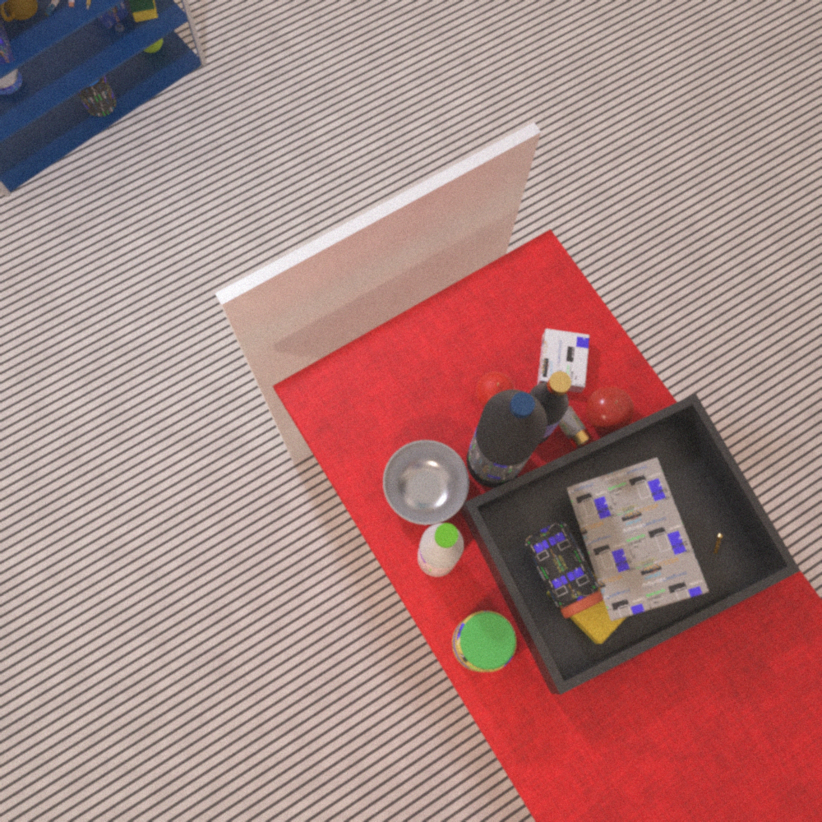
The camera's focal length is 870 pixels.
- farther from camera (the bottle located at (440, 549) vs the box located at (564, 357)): the box
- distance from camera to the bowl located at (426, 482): 137 centimeters
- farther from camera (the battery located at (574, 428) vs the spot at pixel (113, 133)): the spot at pixel (113, 133)
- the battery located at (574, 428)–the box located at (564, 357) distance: 12 centimeters
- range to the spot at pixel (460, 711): 209 centimeters
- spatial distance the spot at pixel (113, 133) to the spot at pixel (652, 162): 157 centimeters
